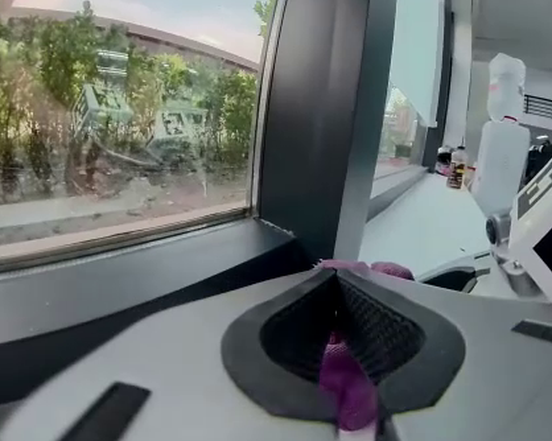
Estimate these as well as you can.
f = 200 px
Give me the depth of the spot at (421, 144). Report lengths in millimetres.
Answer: 1112 millimetres, roughly.
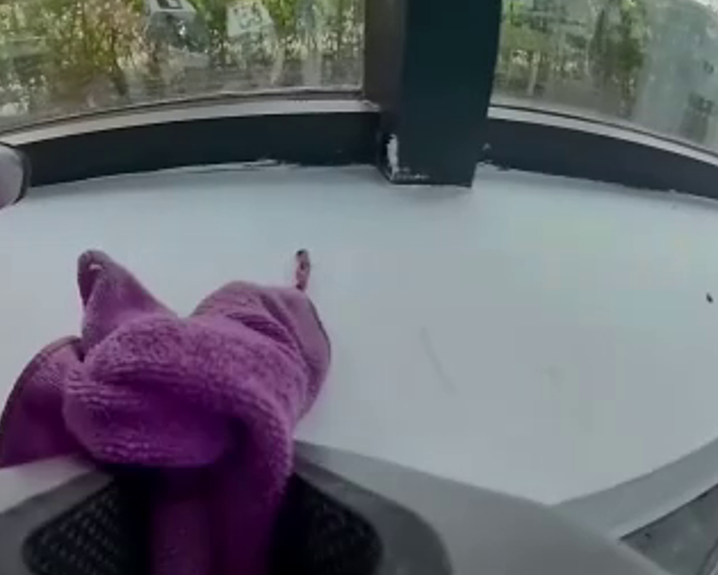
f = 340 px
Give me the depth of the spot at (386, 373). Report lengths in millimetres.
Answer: 159 millimetres, roughly.
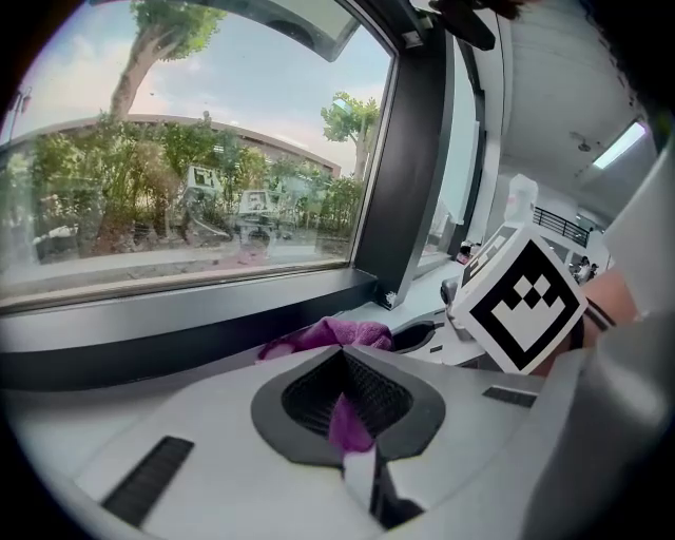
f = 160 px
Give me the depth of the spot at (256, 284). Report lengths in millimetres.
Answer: 195 millimetres, roughly.
